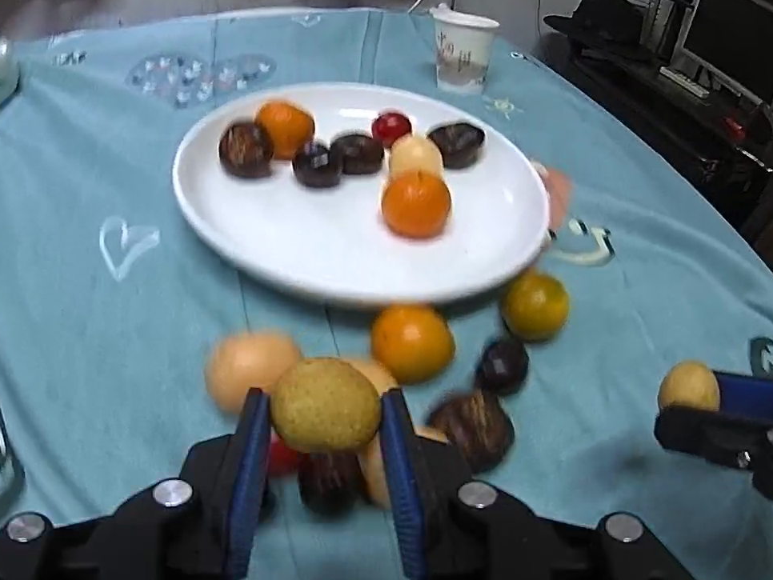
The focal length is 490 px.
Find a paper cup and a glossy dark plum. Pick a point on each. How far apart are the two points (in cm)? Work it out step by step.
Paper cup: at (466, 37), depth ≈ 45.1 cm
Glossy dark plum: at (244, 149), depth ≈ 33.0 cm
Gap in the image plane ≈ 25.7 cm
Depth gap = 45.1 - 33.0 = 12.1 cm
Total distance = sqrt(gap in the image plane^2 + depth gap^2) = sqrt(25.7^2 + 12.1^2) = 28.4 cm
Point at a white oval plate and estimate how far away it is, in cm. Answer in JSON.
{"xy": [324, 246], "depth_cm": 30.3}
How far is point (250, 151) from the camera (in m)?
0.33
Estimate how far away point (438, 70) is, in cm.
50.5
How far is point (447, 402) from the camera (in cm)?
21.3
